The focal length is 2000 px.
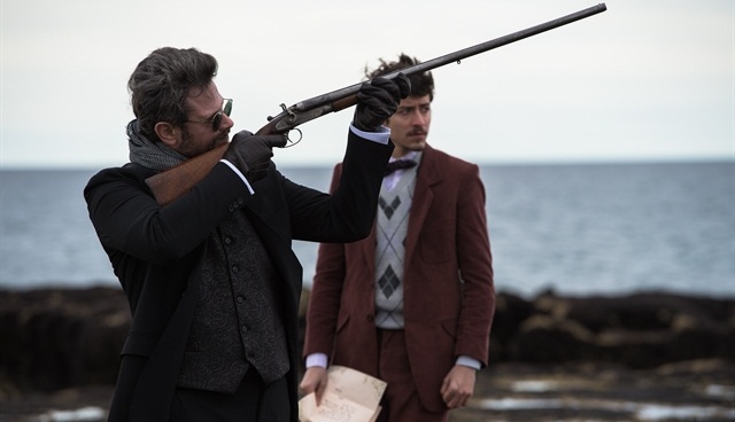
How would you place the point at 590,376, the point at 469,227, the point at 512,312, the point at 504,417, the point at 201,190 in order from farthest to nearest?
the point at 512,312, the point at 590,376, the point at 504,417, the point at 469,227, the point at 201,190

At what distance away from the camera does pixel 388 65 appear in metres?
10.5

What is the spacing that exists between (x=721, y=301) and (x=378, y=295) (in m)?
32.2

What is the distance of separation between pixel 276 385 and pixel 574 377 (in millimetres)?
20997

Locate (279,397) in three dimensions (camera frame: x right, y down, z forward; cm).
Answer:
(-34, 71, 766)

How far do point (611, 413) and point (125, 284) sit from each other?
15128mm

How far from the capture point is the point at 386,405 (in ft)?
33.7

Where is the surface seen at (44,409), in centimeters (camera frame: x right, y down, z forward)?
(-388, 239, 2404)

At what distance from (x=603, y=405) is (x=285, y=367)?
632 inches

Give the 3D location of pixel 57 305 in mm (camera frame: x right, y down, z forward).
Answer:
(-5929, 1815, 38376)

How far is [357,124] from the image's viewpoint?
8071 millimetres

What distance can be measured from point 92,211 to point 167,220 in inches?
21.6

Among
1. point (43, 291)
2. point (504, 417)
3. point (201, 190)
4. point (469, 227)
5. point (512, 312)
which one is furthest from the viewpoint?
point (43, 291)

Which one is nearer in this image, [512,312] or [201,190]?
[201,190]

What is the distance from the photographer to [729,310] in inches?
1596

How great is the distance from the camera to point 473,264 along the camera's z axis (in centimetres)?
1028

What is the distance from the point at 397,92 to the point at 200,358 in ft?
4.87

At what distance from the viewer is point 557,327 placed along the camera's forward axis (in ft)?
106

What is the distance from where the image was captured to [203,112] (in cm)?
759

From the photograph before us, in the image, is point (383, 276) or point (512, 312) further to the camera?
point (512, 312)

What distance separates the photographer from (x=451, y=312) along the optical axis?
10.3 meters

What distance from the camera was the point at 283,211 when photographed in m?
7.98
